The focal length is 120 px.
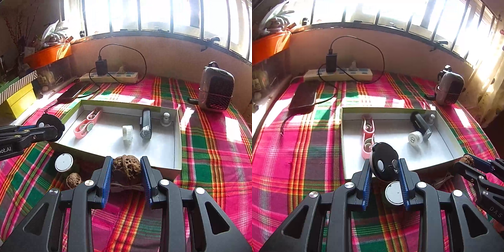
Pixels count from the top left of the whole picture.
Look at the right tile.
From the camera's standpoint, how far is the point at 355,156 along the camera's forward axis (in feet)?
0.652

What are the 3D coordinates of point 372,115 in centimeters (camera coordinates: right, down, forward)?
(-1.1, -2.2, 26.3)

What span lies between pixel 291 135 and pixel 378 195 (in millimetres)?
206

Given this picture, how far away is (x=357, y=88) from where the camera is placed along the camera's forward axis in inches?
14.23

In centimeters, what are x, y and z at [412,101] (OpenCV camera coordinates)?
(10.9, -8.0, 36.6)

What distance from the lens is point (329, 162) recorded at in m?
0.183

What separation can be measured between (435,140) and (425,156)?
2.40 inches

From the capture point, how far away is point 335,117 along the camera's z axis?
0.257 meters

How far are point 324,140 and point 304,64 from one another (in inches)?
16.69

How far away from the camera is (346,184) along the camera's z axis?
0.078 m

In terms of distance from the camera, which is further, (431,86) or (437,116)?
(431,86)

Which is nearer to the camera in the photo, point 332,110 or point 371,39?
point 332,110

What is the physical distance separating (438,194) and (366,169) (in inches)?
2.47

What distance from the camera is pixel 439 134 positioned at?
11.00 inches

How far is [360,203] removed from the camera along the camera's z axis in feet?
0.208

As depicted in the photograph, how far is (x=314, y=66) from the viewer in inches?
16.85

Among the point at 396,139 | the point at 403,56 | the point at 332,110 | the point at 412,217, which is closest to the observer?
the point at 412,217
